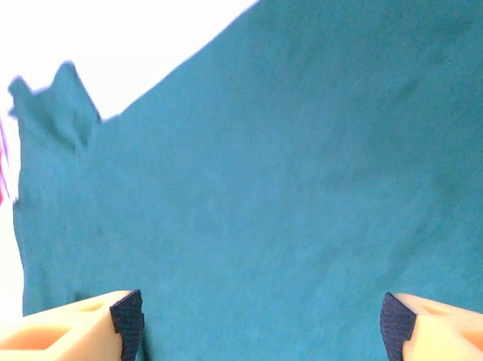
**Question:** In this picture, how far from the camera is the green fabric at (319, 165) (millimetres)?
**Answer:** 203 mm

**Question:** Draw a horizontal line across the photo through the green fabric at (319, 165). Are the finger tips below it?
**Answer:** yes

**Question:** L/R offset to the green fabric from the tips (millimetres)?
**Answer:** 37 mm right

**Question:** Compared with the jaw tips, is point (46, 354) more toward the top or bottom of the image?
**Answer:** bottom

